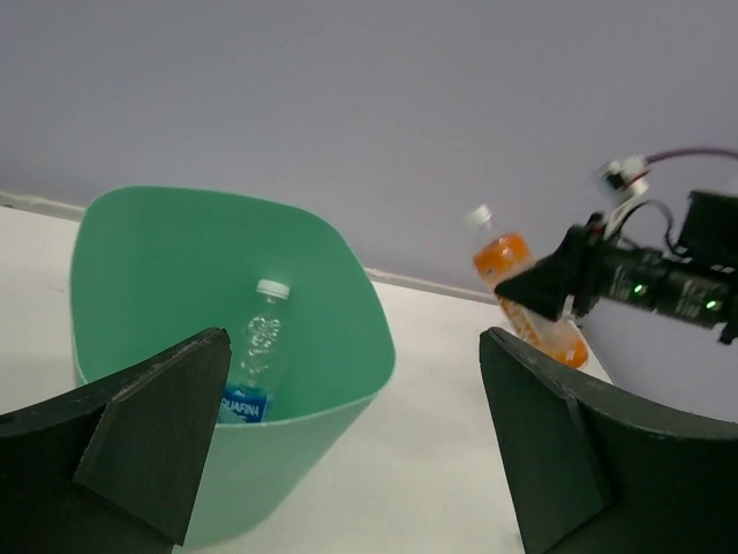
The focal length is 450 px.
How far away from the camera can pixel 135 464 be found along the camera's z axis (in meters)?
0.089

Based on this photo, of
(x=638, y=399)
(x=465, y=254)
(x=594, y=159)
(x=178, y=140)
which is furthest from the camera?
(x=465, y=254)

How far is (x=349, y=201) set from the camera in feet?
2.436

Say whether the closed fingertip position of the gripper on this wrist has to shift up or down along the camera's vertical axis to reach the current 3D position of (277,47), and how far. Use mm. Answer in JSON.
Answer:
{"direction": "up", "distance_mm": 311}

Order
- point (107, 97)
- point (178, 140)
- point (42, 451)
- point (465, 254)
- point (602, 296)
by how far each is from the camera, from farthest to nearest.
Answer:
point (465, 254)
point (178, 140)
point (107, 97)
point (602, 296)
point (42, 451)

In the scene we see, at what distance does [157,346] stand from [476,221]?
0.356 metres

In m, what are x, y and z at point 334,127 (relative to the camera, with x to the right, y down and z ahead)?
(-0.054, -0.225, 0.649)

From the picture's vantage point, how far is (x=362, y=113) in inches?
25.24

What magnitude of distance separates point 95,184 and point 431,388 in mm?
578

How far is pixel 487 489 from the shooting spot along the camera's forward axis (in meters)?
0.592

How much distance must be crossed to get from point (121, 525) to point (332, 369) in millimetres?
313

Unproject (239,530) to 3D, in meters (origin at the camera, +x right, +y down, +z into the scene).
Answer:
(-0.124, 0.230, 0.418)

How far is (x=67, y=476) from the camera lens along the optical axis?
0.227ft

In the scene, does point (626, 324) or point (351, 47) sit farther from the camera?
point (626, 324)

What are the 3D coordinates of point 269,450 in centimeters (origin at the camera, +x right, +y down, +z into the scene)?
(-6.2, 10.0, 27.1)

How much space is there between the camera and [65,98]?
559 millimetres

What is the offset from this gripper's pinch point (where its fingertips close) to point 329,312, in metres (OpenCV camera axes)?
(-0.033, 0.009, 0.258)

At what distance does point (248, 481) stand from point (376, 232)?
0.551m

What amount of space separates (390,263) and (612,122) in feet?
1.442

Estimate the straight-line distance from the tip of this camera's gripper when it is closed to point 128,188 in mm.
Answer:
266

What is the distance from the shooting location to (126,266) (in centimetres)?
36.3

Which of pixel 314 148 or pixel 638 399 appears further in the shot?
pixel 314 148

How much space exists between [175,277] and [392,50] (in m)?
0.405

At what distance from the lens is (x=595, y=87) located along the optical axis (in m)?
0.672

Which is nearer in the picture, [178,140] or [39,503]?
[39,503]

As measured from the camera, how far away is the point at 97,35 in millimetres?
518

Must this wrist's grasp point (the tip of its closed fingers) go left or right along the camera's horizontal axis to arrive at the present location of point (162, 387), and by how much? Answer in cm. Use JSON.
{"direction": "left", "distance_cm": 4.1}
